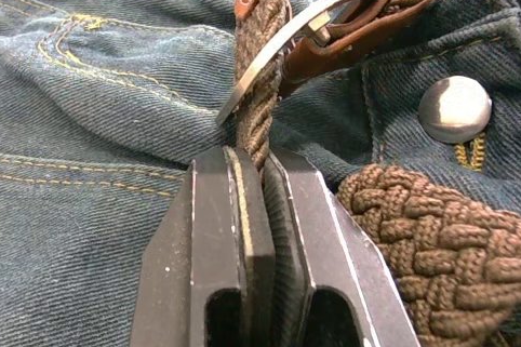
[request] Where along the depth axis is the metal button at (x=455, y=107), counting from the camera? No need to be exact.
[reply] roughly 10 cm
[request] How far away does the buckle at (x=293, y=30) sit from the point where this was shot? No need to be exact.
[reply] roughly 9 cm
[request] Compared to 3.4 cm, is the metal button at (x=455, y=107) wider? Write 1 for yes and 0 for no.
[reply] 0
